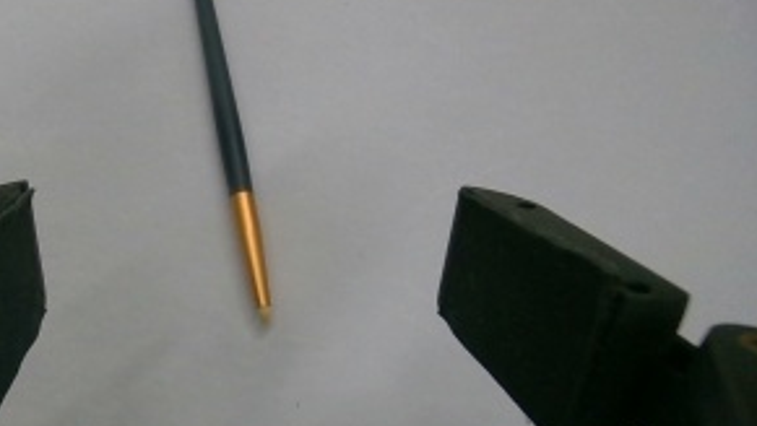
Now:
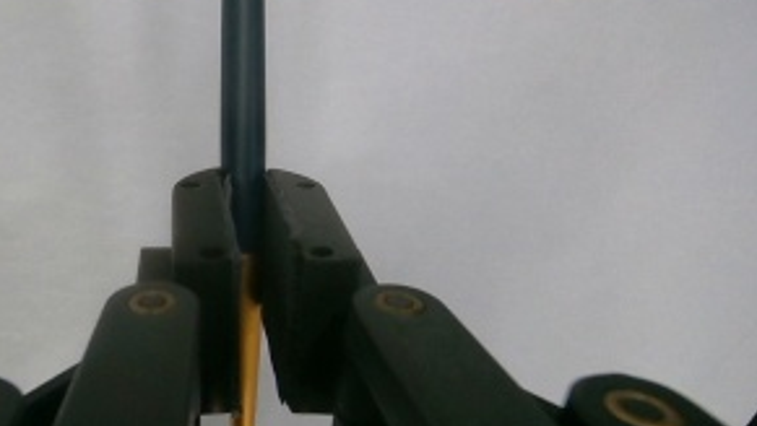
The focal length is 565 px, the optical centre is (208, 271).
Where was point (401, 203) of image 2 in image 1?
[604, 193]
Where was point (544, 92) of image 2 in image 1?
[733, 136]
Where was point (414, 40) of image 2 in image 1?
[618, 82]
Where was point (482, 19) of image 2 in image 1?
[676, 77]
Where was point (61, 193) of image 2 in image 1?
[338, 130]
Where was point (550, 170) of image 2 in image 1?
[739, 194]
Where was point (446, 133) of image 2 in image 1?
[643, 150]
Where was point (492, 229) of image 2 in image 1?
[685, 230]
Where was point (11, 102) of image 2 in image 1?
[314, 67]
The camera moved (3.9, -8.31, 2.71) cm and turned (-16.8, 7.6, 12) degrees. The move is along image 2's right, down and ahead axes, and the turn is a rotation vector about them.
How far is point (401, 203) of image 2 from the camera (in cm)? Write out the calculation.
Match in image 1: (604, 193)
Lens distortion: small
Without the rotation = (604, 193) rotated by (16.8, -7.6, -12) degrees = (494, -52)
Disparity in y = -52 - 203 = -255 px
Pixels from centre = -52 - 271 = -323 px
Depth = (focal length · move down - pixels from centre · move ahead) / disparity = (565 · (-8.31) - (-323) · 2.71) / (-255) = (-4695.15 - (-875.33)) / (-255) = -3819.82 / (-255) = 15.0 cm
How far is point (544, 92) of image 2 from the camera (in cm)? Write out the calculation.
Match in image 1: (733, 136)
Lens distortion: small
Without the rotation = (733, 136) rotated by (16.8, -7.6, -12) degrees = (614, -139)
Disparity in y = -139 - 92 = -231 px
Pixels from centre = -139 - 271 = -410 px
Depth = (focal length · move down - pixels from centre · move ahead) / disparity = (565 · (-8.31) - (-410) · 2.71) / (-231) = (-4695.15 - (-1111.1)) / (-231) = -3584.05 / (-231) = 15.5 cm
